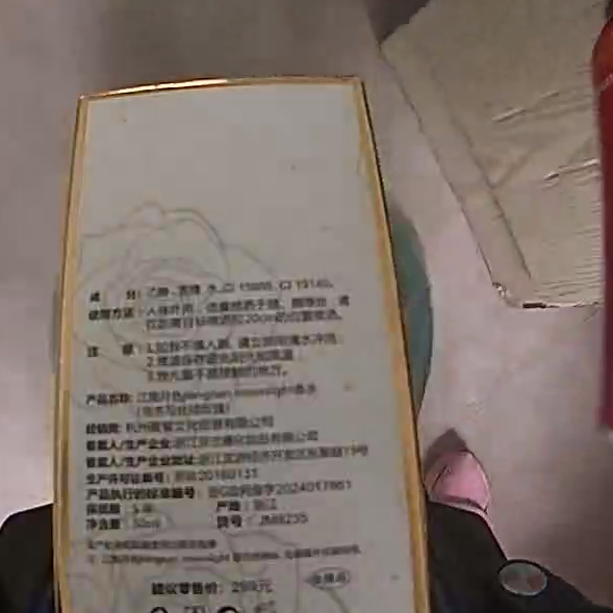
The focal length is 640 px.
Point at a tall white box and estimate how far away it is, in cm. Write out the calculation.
Pixel: (233, 335)
Endpoints: (56, 460), (418, 443)
Apparent size = sqrt((418 - 56)^2 + (460 - 443)^2) = 362 px
Actual size: about 4.9 cm
Depth = focal length * actual size / apparent size = 640 * 4.9 / 362 = 8.7 cm
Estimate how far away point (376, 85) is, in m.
0.70
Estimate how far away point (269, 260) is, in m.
0.09
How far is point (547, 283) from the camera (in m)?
0.65
